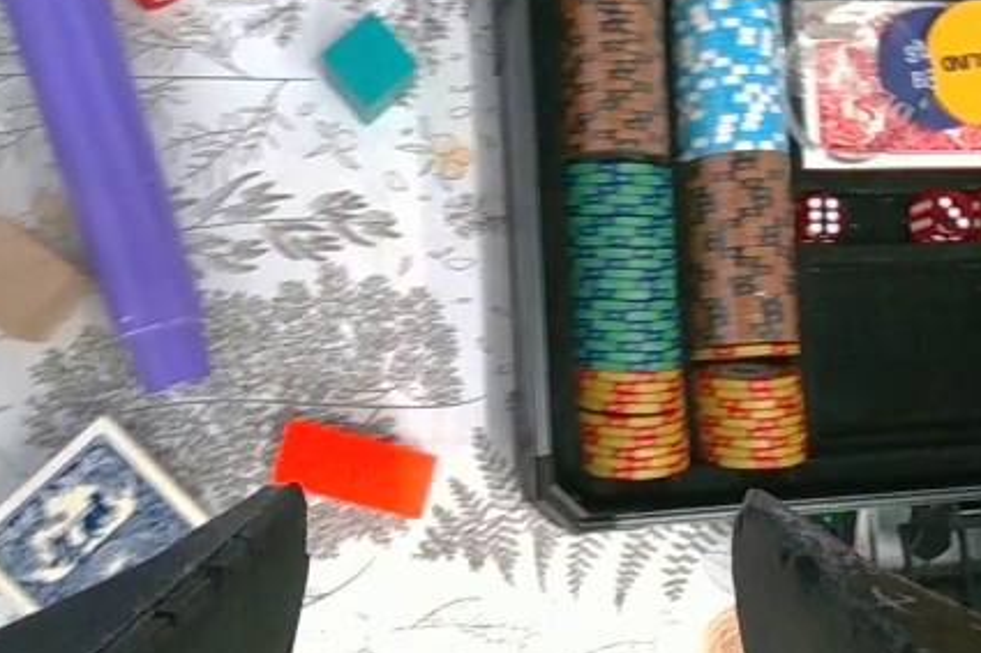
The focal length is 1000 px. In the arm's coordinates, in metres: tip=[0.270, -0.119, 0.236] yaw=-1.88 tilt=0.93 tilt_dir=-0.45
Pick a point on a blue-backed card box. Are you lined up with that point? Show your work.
Blue-backed card box: at (81, 511)
Where the gripper would land if lowered straight down: (412, 457)
Error right in the picture ≈ -0.112 m
Error up in the picture ≈ -0.018 m
Picture right, in the arm's axes = (cos(yaw), sin(yaw)) = (cos(-1.88), sin(-1.88)) = (-0.304, -0.953)
Picture up, in the arm's axes = (-sin(yaw), cos(yaw)) = (0.953, -0.304)
Move = error right × picture right + error up × picture up = -0.112 × (-0.304, -0.953) + (-0.018) × (0.953, -0.304) = (0.017, 0.112) m
New position = tip + move = (0.270, -0.119) + (0.017, 0.112) = (0.287, -0.007) m
Distance to move = √(0.017² + 0.112²) = 0.113 m
Lined up (within 0.02 m)? 0.113 ≥ 0.02, so no
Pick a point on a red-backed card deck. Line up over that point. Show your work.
Red-backed card deck: at (850, 107)
Where the gripper would land if lowered straight down: (412, 457)
Error right in the picture ≈ 0.161 m
Error up in the picture ≈ 0.132 m
Picture right, in the arm's axes = (cos(yaw), sin(yaw)) = (cos(-1.88), sin(-1.88)) = (-0.304, -0.953)
Picture up, in the arm's axes = (-sin(yaw), cos(yaw)) = (0.953, -0.304)
Move = error right × picture right + error up × picture up = 0.161 × (-0.304, -0.953) + 0.132 × (0.953, -0.304) = (0.077, -0.194) m
New position = tip + move = (0.270, -0.119) + (0.077, -0.194) = (0.347, -0.313) m
Distance to move = √(0.077² + (-0.194)²) = 0.209 m
Lined up before moving (within 0.02 m)? 0.209 ≥ 0.02, so no
